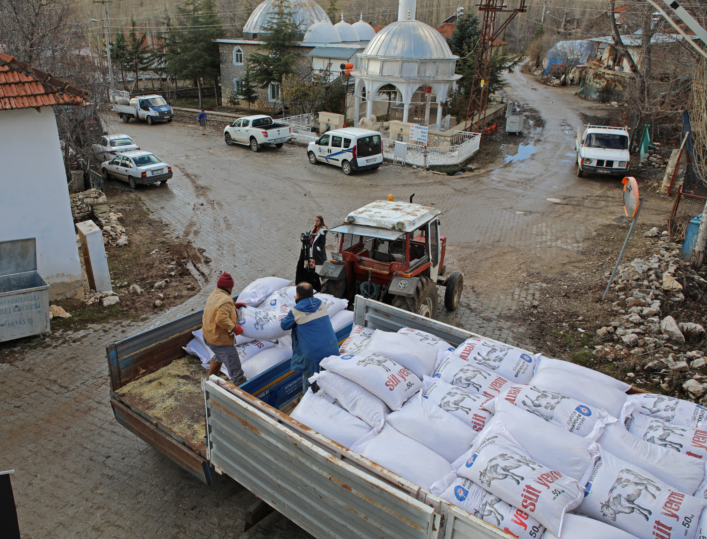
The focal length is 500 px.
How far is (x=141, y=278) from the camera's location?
10.3 meters

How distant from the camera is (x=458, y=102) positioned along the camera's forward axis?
89.1ft

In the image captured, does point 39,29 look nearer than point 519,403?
No

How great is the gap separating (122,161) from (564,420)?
16588 mm

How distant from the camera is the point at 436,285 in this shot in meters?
9.08

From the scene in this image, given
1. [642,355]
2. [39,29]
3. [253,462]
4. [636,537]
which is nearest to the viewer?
[636,537]

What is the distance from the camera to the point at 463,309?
934 cm

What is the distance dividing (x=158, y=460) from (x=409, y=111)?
27.0 meters

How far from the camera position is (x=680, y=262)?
988cm

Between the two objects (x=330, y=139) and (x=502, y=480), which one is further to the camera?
(x=330, y=139)

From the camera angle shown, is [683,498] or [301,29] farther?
[301,29]

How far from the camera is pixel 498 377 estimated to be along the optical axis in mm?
4660

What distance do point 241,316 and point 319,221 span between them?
135 inches

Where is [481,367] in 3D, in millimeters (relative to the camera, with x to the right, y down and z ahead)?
(1223, 931, 4777)

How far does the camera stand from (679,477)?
3.46 m

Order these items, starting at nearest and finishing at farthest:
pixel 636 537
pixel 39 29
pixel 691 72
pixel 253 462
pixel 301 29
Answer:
pixel 636 537, pixel 253 462, pixel 39 29, pixel 691 72, pixel 301 29

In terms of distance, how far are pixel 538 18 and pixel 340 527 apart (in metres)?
67.1

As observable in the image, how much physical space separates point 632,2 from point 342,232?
26285mm

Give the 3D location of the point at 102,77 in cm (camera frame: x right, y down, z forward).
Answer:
(-832, -636, 1661)

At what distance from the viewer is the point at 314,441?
12.0ft

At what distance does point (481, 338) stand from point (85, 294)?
7.64m

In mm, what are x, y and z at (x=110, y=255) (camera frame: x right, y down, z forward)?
(-5494, -322, 11328)

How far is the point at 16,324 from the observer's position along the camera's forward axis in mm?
7559
